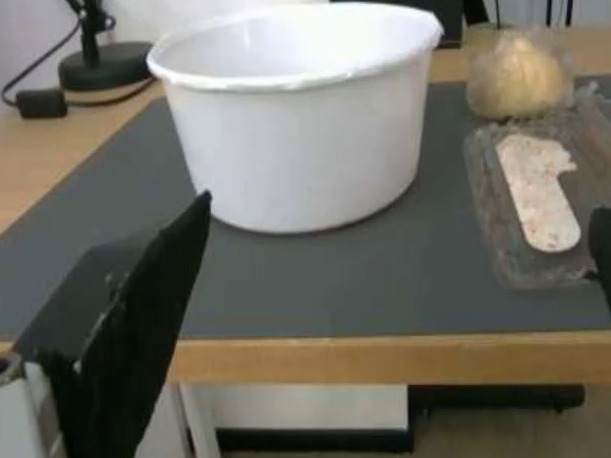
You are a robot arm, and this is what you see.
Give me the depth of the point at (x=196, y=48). Looks like 43.8 cm.
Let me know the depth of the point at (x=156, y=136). It's roughly 53.1 cm from the lens.
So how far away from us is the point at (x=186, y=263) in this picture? Roughly 11.5 cm.
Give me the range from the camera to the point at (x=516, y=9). It's 286.2 cm away.
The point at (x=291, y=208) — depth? Its depth is about 33.4 cm.
